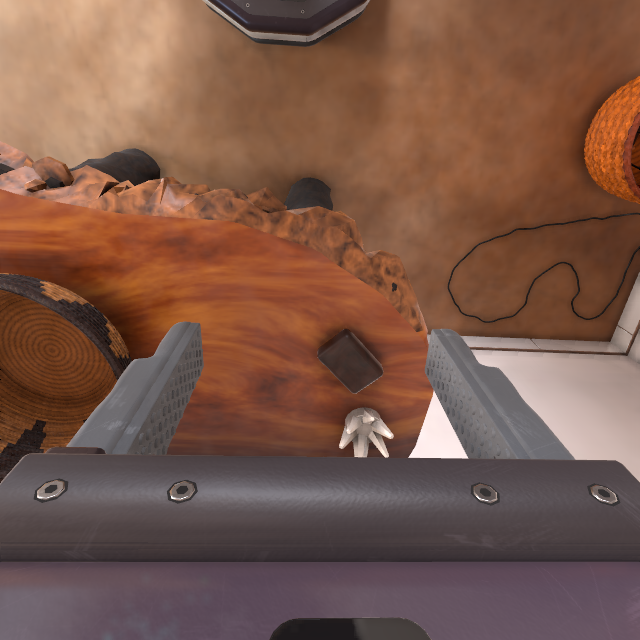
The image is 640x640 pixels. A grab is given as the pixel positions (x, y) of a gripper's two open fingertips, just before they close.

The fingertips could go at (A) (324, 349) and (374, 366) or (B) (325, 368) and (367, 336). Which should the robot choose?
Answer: B

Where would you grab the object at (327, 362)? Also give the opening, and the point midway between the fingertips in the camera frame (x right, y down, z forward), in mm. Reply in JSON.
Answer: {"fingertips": [[328, 373], [371, 342]], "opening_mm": 82, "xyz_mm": [44, 56, 608]}

